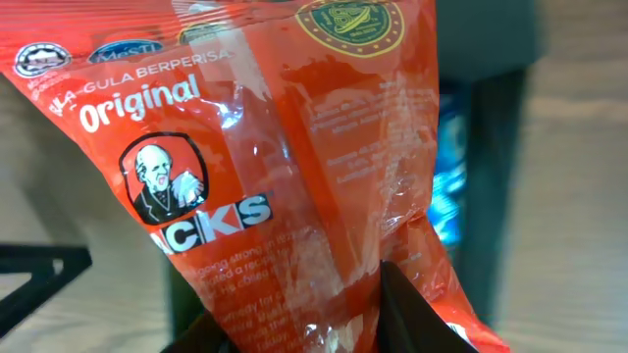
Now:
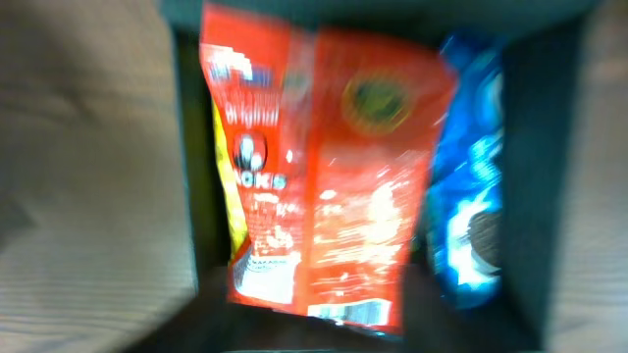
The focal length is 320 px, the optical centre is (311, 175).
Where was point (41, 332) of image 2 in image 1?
[48, 317]
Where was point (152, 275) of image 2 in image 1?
[145, 274]
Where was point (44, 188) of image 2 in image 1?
[57, 190]
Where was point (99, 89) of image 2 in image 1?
hidden
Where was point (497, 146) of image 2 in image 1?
[457, 182]
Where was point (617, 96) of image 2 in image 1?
[591, 136]
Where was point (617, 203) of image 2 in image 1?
[589, 241]
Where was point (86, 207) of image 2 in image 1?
[91, 209]
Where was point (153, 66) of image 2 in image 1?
hidden
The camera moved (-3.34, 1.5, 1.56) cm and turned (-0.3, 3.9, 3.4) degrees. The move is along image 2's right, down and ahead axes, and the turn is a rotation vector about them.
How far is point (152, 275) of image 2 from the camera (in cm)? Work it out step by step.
Same point in image 1: (145, 274)
Lens distortion: small
Corrected for the turn = (145, 274) rotated by (0.3, -3.9, -3.4) degrees = (123, 287)
Shift in x = 123 − 152 = -29 px
Pixels from centre = 123 − 311 = -188 px
Depth = (focal length × move right − pixels from centre × move ahead) / shift = (320 × (-3.34) − (-188) × 1.56) / (-29) = (-1068.8 − (-293.28)) / (-29) = -775.52 / (-29) = 26.7 cm
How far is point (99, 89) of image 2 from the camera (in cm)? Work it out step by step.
Same point in image 1: hidden, so can't triangulate
Estimated depth ≈ 23.4 cm
